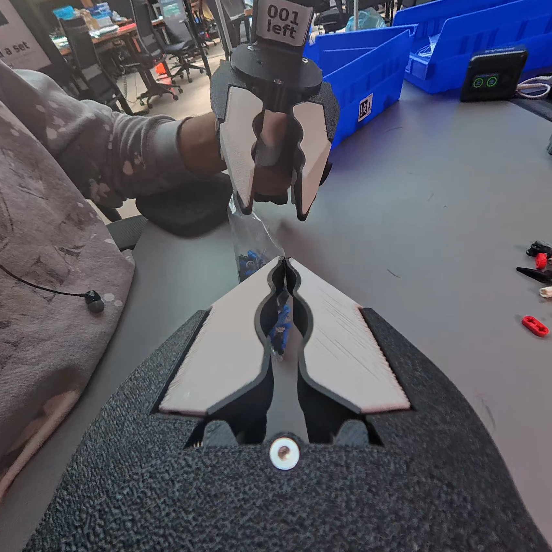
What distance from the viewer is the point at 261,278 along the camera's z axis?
114 mm

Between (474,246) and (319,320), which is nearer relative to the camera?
(319,320)

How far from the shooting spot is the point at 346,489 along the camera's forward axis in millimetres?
45

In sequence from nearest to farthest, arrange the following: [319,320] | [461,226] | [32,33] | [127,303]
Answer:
[319,320], [461,226], [127,303], [32,33]

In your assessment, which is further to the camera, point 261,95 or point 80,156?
point 80,156

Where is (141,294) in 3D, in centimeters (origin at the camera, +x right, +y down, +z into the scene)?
(-14.6, 2.1, 29.2)

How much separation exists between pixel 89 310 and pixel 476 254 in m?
0.358

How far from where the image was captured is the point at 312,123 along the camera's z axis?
193mm

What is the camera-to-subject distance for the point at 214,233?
1.113 feet

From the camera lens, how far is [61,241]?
269 mm

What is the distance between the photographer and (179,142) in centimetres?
34.7

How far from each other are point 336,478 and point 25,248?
0.982 feet

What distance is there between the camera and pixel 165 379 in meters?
0.071

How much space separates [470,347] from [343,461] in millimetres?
180

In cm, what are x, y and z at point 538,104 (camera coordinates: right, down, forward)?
(39.8, -25.9, 38.8)

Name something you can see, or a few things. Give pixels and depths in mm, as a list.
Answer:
- bag (247, 243): 169 mm

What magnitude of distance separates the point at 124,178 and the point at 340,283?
1.108 feet

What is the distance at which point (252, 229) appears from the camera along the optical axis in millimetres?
165
